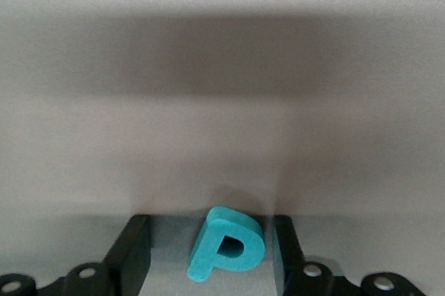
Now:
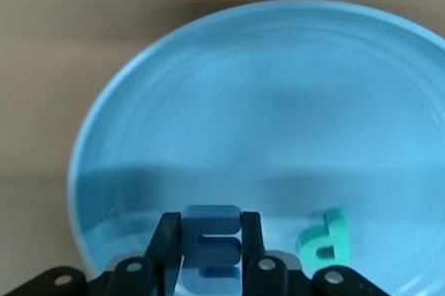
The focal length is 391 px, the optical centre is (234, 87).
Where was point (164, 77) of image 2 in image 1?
out of view
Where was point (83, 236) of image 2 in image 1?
out of view
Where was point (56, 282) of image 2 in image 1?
on the gripper
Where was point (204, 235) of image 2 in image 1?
moved
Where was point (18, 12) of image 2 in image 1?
out of view
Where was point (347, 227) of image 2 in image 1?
out of view
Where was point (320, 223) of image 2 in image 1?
out of view
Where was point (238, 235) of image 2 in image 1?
on the gripper
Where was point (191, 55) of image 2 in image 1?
out of view
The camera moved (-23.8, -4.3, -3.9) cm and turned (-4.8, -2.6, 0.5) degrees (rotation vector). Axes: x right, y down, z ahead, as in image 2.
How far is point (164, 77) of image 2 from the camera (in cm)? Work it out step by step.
In image 1: out of view, so can't triangulate
Depth ≈ 16.4 cm
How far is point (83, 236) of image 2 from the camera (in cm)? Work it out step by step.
In image 1: out of view, so can't triangulate
Depth ≈ 17.8 cm
